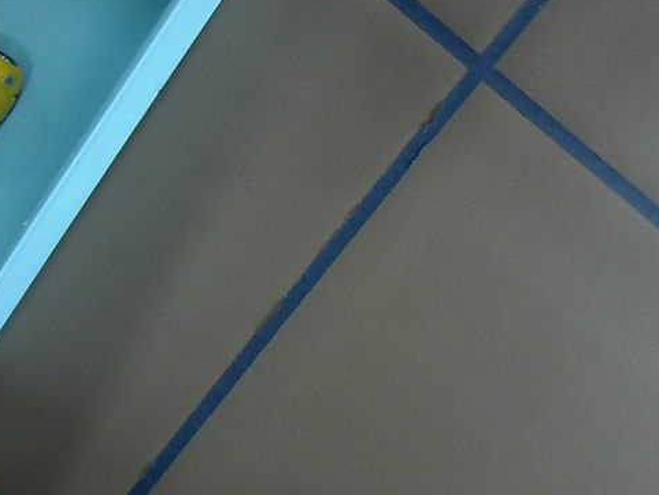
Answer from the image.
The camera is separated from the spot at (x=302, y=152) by 366 mm.
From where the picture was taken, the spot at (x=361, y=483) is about 409 mm away.
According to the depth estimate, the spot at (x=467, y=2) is 352 mm from the camera.
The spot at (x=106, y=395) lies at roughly 392 mm from the camera.
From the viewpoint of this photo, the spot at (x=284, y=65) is 356 mm away.
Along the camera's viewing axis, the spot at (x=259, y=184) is 369 mm out.
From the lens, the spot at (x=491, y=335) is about 392 mm away.
